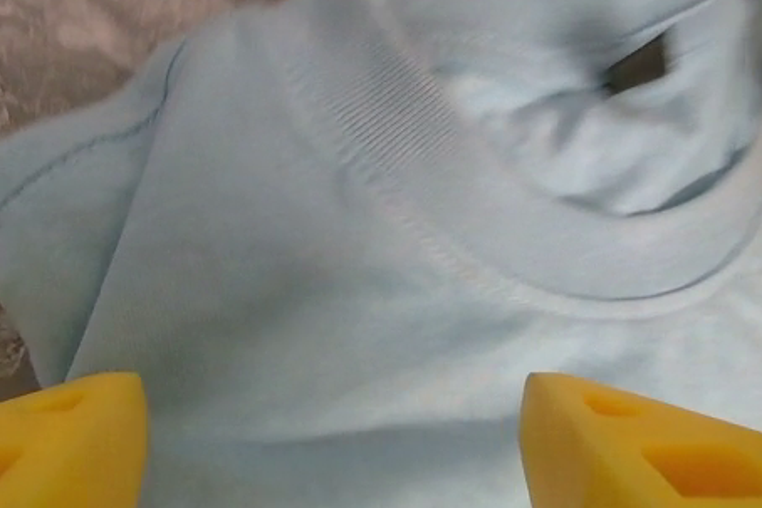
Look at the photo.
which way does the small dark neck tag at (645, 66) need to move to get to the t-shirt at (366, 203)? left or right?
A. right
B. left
B. left
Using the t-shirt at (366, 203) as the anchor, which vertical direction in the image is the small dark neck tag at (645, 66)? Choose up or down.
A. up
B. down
A. up
